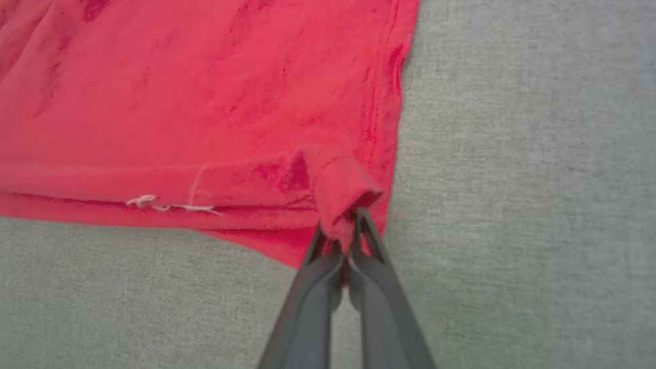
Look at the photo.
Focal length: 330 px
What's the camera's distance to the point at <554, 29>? 17.1 centimetres.
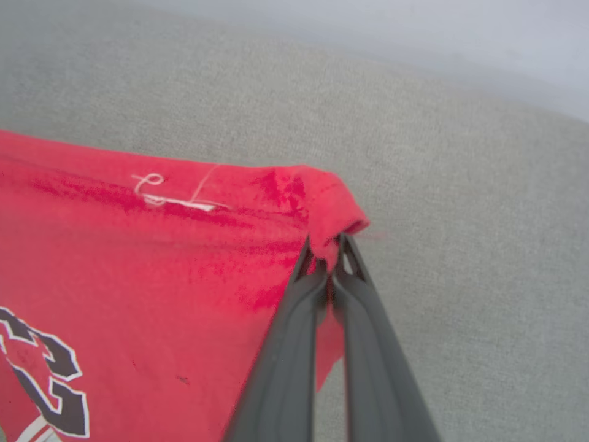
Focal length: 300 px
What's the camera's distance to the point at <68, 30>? 36.2 centimetres.
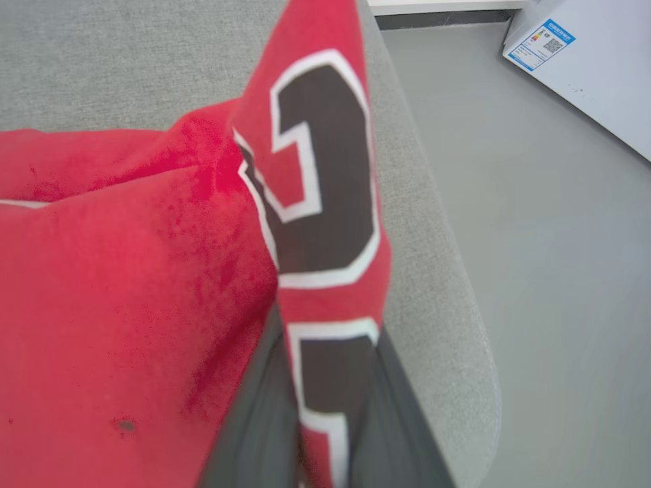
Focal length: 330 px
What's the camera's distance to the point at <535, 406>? 62.2 centimetres.
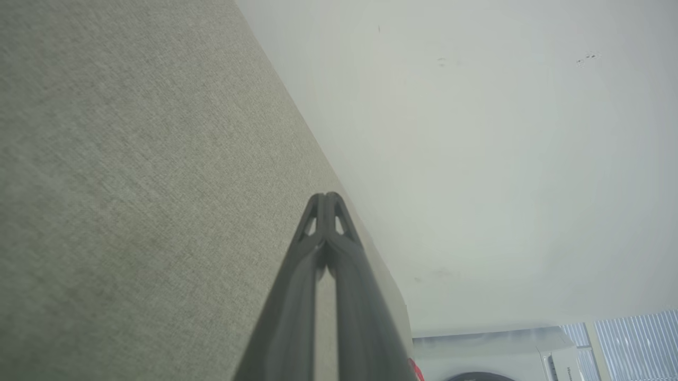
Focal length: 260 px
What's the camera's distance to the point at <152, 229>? 15.1 centimetres.
